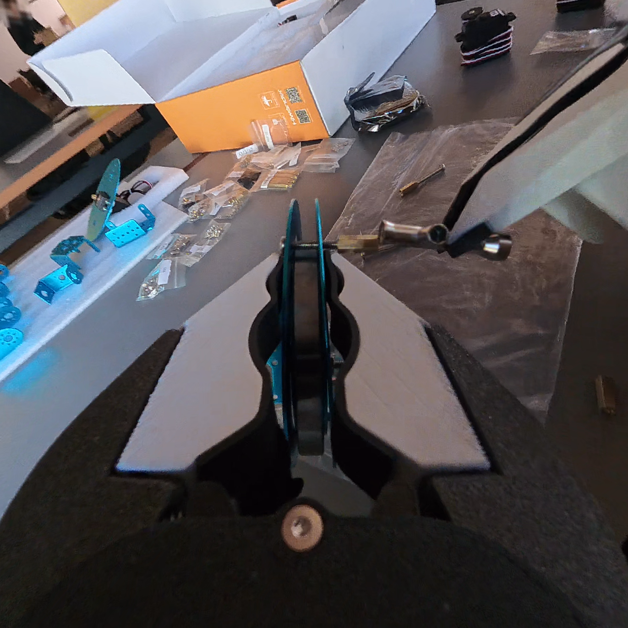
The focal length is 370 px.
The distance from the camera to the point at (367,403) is 7.6 cm.
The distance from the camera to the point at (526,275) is 21.5 cm.
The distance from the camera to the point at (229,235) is 37.6 cm.
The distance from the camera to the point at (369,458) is 7.2 cm.
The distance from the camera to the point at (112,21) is 68.8 cm.
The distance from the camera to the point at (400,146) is 34.5 cm.
